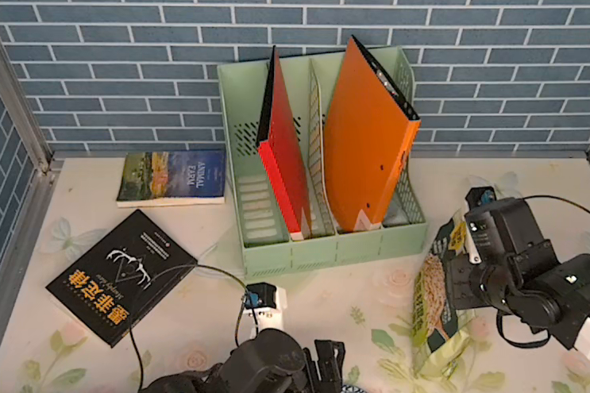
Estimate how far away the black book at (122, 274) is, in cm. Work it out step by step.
Real size ≈ 20.6 cm
Opposite edges: (78, 317), (165, 230)
Apparent size = √((165 − 78)² + (317 − 230)²) = 123 px
Focal length ≈ 580 px
Distance = focal length × real size ÷ apparent size = 580 × 20.6 ÷ 123 = 97.1 cm
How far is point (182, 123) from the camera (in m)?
1.210
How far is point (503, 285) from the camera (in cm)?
61.9
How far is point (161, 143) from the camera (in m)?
1.249
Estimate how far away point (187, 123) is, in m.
1.209
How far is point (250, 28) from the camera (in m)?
1.035
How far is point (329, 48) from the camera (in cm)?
103.6
